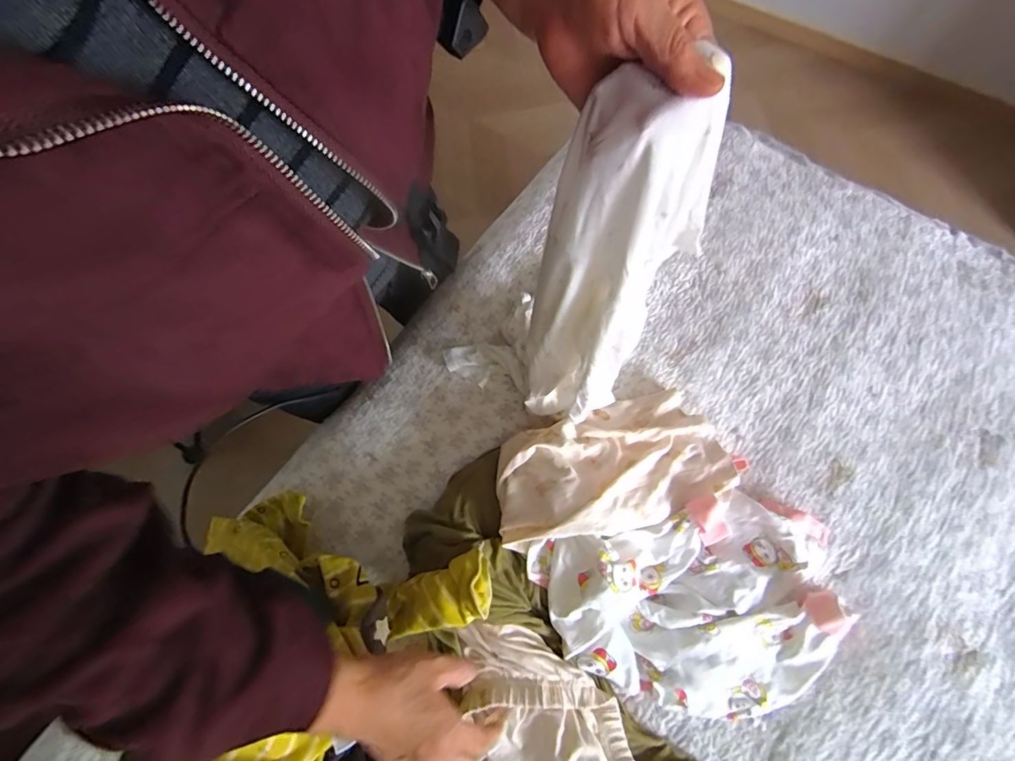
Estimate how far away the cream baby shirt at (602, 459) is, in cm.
51.9
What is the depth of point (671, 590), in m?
0.43
